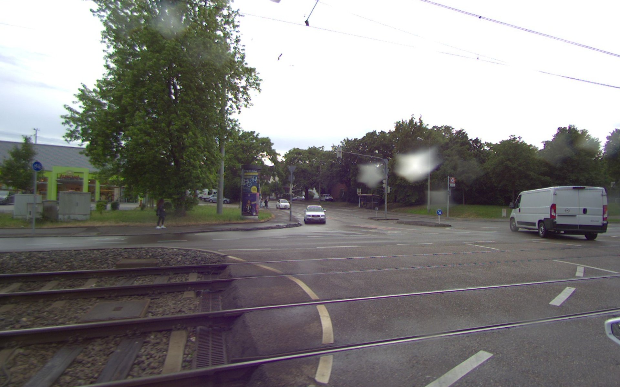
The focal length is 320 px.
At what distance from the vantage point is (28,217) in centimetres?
1623

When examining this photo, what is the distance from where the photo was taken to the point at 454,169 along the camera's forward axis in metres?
42.1

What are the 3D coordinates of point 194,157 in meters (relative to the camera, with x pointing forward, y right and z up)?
(16.56, -6.12, 1.93)

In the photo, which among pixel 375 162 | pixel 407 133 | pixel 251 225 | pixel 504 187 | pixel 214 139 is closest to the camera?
pixel 251 225

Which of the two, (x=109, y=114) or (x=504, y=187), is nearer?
(x=109, y=114)

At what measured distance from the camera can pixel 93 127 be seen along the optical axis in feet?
55.7

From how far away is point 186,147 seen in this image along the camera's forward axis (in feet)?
53.5

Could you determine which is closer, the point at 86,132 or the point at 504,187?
the point at 86,132

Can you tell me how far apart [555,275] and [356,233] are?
811cm

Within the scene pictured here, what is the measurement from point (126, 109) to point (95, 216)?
5807 mm

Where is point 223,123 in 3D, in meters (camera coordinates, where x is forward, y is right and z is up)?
(21.07, -5.90, 4.61)

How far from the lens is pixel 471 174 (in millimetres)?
39979

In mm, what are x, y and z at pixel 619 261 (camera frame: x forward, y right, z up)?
(8179, 7895, -1616)

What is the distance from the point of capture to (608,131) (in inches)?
1862

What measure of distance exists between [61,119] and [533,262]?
2084 centimetres

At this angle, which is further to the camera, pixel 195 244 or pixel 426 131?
pixel 426 131

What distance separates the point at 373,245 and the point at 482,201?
1605 inches

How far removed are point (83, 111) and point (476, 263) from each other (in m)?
17.6

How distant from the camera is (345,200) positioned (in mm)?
67001

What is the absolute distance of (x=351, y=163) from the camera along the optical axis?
60.8m

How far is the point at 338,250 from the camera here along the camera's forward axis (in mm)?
9101

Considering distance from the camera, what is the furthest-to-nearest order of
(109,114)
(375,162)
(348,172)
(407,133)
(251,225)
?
(348,172), (375,162), (407,133), (251,225), (109,114)

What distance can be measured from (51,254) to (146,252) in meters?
1.95
